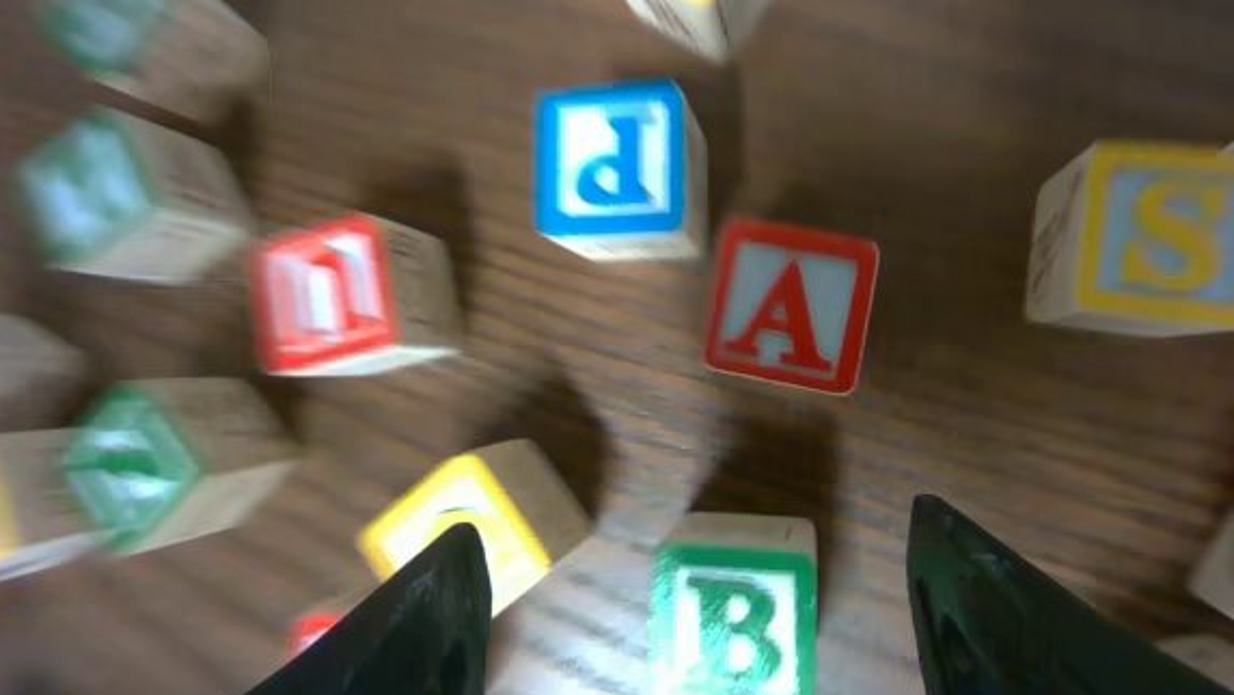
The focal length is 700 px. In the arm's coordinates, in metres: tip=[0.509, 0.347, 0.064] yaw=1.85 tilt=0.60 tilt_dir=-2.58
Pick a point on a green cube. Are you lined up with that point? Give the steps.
Green cube: pixel (732, 620)
Where the gripper would land if lowered straight down: (714, 526)
Error right in the image ≈ 0.004 m
Error up in the image ≈ -0.016 m
Image right, in the arm's axes = (cos(yaw), sin(yaw)) = (cos(1.85), sin(1.85)) = (-0.276, 0.961)
Image up, in the arm's axes = (-sin(yaw), cos(yaw)) = (-0.961, -0.276)
Move = error right * image right + error up * image up = 0.004 * (-0.276, 0.961) + (-0.016) * (-0.961, -0.276) = (0.014, 0.008) m
New position = tip + move = (0.509, 0.347) + (0.014, 0.008) = (0.523, 0.355) m
Length of the move = sqrt(0.014^2 + 0.008^2) = 0.016 m
Lined up (within 0.02 m)? 0.016 < 0.02, so yes
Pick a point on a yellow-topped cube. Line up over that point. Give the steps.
Yellow-topped cube: pixel (497, 491)
Where the gripper would land if lowered straight down: (714, 526)
Error right in the image ≈ -0.043 m
Error up in the image ≈ 0.006 m
Image right, in the arm's axes = (cos(yaw), sin(yaw)) = (cos(1.85), sin(1.85)) = (-0.276, 0.961)
Image up, in the arm's axes = (-sin(yaw), cos(yaw)) = (-0.961, -0.276)
Move = error right * image right + error up * image up = -0.043 * (-0.276, 0.961) + 0.006 * (-0.961, -0.276) = (0.006, -0.043) m
New position = tip + move = (0.509, 0.347) + (0.006, -0.043) = (0.515, 0.304) m
Length of the move = sqrt(0.006^2 + (-0.043)^2) = 0.043 m
Lined up before moving (within 0.02 m)? 0.043 >= 0.02, so no
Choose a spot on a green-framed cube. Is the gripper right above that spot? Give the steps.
Green-framed cube: pixel (180, 456)
Where the gripper would land if lowered straight down: (714, 526)
Error right in the image ≈ -0.119 m
Error up in the image ≈ 0.012 m
Image right, in the arm's axes = (cos(yaw), sin(yaw)) = (cos(1.85), sin(1.85)) = (-0.276, 0.961)
Image up, in the arm's axes = (-sin(yaw), cos(yaw)) = (-0.961, -0.276)
Move = error right * image right + error up * image up = -0.119 * (-0.276, 0.961) + 0.012 * (-0.961, -0.276) = (0.021, -0.118) m
New position = tip + move = (0.509, 0.347) + (0.021, -0.118) = (0.530, 0.229) m
Length of the move = sqrt(0.021^2 + (-0.118)^2) = 0.120 m
Lined up (within 0.02 m)? 0.120 >= 0.02, so no
